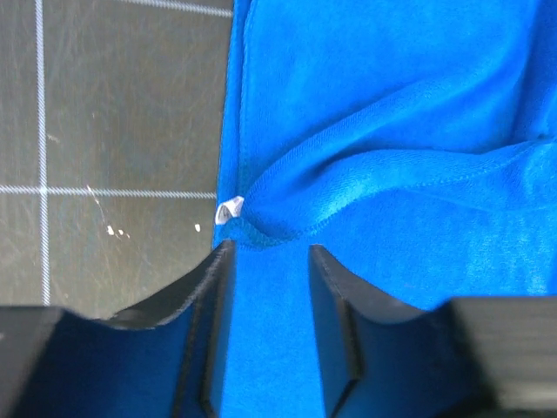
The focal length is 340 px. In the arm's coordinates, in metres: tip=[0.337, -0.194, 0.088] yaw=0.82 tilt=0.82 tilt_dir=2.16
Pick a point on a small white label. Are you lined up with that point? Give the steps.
Small white label: at (229, 209)
Spot straight below the gripper: (264, 247)
Gap right in the picture: about -0.014 m
Gap up in the picture: about 0.017 m
Picture right, in the arm's axes = (cos(yaw), sin(yaw)) = (cos(0.82), sin(0.82)) = (0.682, 0.731)
Picture up, in the arm's axes = (-sin(yaw), cos(yaw)) = (-0.731, 0.682)
Move = gap right * picture right + gap up * picture up = -0.014 * (0.682, 0.731) + 0.017 * (-0.731, 0.682) = (-0.022, 0.001) m
Target = tip + move = (0.337, -0.194) + (-0.022, 0.001) = (0.315, -0.193) m
Distance to move = sqrt((-0.022)^2 + 0.001^2) = 0.022 m
Lined up (within 0.02 m)? 0.022 >= 0.02, so no
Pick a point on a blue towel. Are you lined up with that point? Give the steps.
Blue towel: at (389, 131)
Spot straight below the gripper: (264, 247)
Gap right in the picture: about 0.094 m
Gap up in the picture: about 0.065 m
Picture right, in the arm's axes = (cos(yaw), sin(yaw)) = (cos(0.82), sin(0.82)) = (0.682, 0.731)
Picture up, in the arm's axes = (-sin(yaw), cos(yaw)) = (-0.731, 0.682)
Move = gap right * picture right + gap up * picture up = 0.094 * (0.682, 0.731) + 0.065 * (-0.731, 0.682) = (0.017, 0.113) m
Target = tip + move = (0.337, -0.194) + (0.017, 0.113) = (0.354, -0.081) m
Distance to move = sqrt(0.017^2 + 0.113^2) = 0.114 m
Lined up (within 0.02 m)? 0.114 >= 0.02, so no
